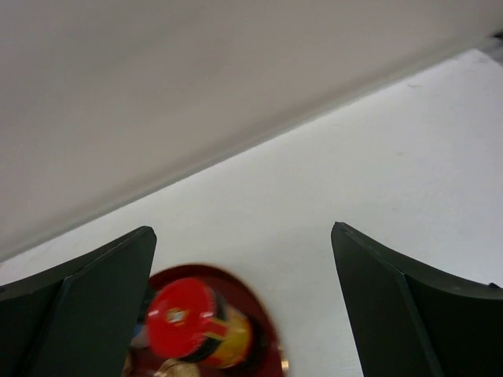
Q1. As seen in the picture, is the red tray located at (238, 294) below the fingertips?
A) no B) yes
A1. B

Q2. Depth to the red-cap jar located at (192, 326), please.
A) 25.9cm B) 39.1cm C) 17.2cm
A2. A

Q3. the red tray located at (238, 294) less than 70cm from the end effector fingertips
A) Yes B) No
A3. A

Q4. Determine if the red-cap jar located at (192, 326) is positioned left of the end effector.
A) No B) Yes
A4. B

